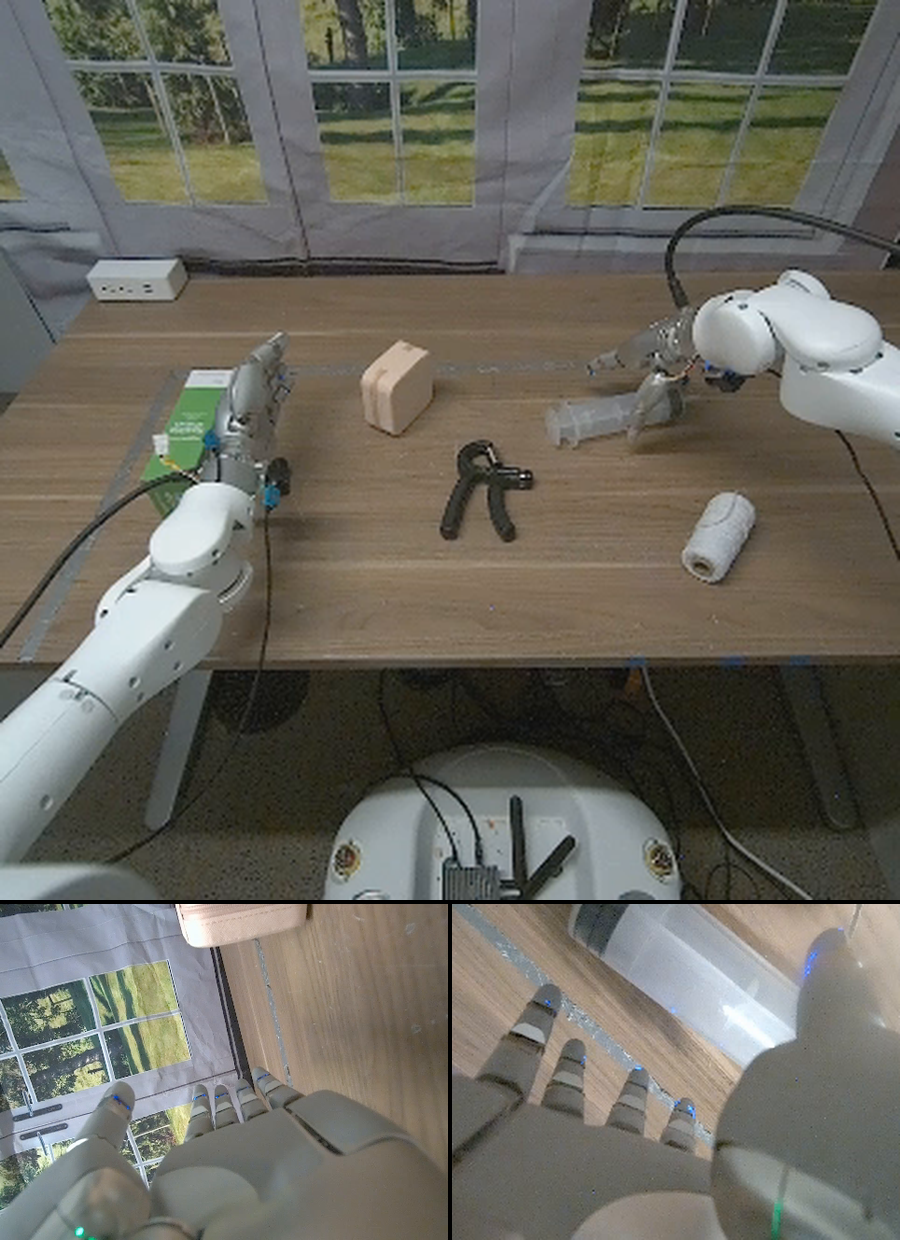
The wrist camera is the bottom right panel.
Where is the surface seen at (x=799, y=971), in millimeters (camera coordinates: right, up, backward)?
(66, 50, -178)

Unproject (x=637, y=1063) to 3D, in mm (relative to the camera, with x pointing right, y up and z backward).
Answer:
(-33, 7, -287)

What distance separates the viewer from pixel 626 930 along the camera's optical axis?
0.467 ft

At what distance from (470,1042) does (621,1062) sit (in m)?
0.188

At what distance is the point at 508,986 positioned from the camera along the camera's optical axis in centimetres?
27.2

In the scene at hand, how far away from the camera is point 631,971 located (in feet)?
0.501

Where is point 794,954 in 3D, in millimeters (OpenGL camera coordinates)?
(62, 57, -173)

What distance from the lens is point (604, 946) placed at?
14.9cm

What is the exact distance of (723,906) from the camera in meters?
0.167

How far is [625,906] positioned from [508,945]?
0.143 meters

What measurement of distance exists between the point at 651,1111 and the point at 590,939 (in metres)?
0.205

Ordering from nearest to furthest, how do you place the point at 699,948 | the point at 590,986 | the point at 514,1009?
the point at 699,948
the point at 590,986
the point at 514,1009

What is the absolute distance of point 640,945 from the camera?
14.4 centimetres

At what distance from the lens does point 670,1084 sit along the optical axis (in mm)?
290

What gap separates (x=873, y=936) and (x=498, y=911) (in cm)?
22.6

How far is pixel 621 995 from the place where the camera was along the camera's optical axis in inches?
9.32

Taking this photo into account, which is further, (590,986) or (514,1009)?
(514,1009)

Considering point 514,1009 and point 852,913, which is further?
point 514,1009

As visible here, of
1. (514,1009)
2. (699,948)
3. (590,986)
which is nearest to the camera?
(699,948)

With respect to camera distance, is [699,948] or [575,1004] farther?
[575,1004]

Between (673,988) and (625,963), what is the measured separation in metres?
0.024

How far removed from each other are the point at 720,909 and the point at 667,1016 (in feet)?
0.275

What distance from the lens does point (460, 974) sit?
0.283 m
